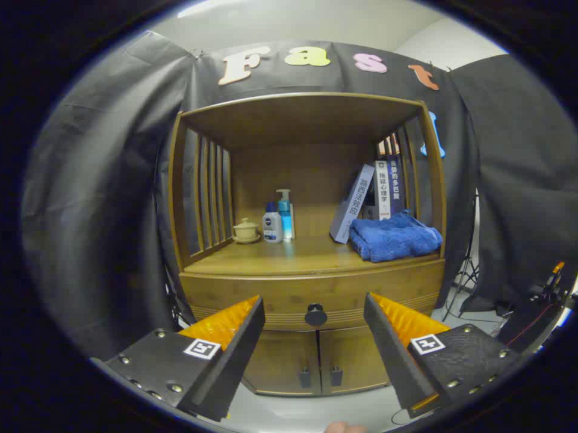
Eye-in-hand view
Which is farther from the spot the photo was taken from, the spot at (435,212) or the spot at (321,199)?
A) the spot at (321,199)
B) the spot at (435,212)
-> A
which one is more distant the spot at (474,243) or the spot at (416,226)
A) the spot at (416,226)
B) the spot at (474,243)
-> B
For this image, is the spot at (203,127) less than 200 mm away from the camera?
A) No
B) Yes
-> A
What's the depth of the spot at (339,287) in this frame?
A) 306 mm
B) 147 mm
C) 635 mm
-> A
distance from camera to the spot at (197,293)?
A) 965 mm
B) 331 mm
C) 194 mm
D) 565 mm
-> B
